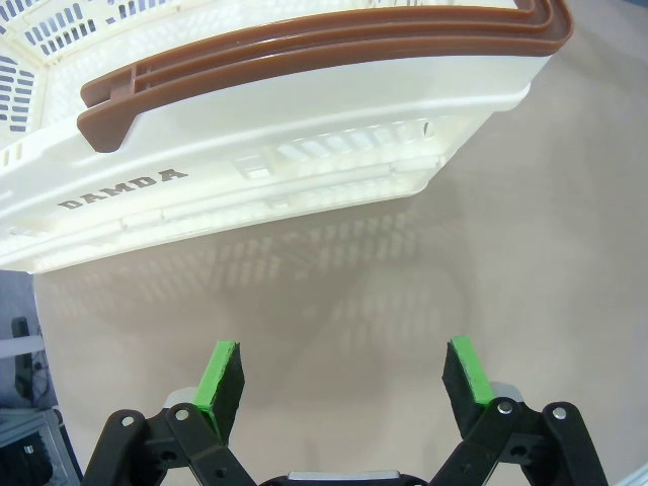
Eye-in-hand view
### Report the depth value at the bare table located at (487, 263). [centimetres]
Approx. 27.7 centimetres

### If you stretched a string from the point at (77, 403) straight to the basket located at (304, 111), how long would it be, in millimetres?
Approx. 339 millimetres

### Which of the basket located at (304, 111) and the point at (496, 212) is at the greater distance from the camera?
The point at (496, 212)

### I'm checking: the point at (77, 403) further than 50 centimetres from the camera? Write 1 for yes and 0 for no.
0

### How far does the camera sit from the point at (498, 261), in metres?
Approx. 0.277 metres

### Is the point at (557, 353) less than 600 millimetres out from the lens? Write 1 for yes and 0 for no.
1

